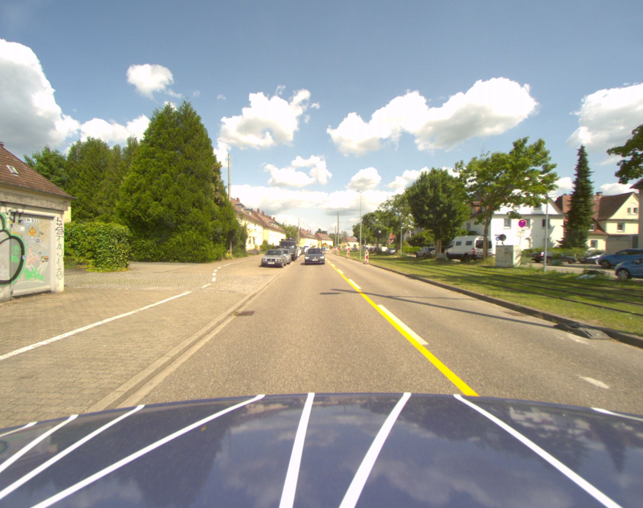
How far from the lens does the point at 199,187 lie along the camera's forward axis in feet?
75.4

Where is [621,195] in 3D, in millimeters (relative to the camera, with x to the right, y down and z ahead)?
(49810, -9793, 49255)

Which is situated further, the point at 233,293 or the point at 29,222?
the point at 233,293

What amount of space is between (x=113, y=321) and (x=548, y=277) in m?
19.7

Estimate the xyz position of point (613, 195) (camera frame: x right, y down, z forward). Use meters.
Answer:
(49.95, -9.95, 50.64)

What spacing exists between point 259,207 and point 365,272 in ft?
199

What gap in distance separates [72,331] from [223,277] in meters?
9.76

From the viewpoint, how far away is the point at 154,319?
6390 mm

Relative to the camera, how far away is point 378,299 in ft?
28.9

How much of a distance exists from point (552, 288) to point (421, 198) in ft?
84.8

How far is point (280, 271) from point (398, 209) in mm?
36915

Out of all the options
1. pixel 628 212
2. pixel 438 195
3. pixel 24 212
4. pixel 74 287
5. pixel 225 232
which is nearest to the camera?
pixel 24 212

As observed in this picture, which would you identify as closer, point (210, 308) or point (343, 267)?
point (210, 308)

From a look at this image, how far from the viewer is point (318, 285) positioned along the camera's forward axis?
40.1 feet

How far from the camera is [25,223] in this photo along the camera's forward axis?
7.07 meters

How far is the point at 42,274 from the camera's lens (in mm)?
7603

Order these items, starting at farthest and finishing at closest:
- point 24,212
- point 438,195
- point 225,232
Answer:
point 438,195 > point 225,232 > point 24,212

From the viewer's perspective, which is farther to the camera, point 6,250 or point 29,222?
point 29,222

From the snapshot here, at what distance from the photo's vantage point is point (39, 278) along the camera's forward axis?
7533 mm

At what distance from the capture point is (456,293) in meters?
10.6

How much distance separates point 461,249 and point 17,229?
103ft

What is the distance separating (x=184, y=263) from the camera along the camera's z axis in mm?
22403

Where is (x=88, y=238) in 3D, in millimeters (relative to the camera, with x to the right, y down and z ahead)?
(-13701, -917, 16081)
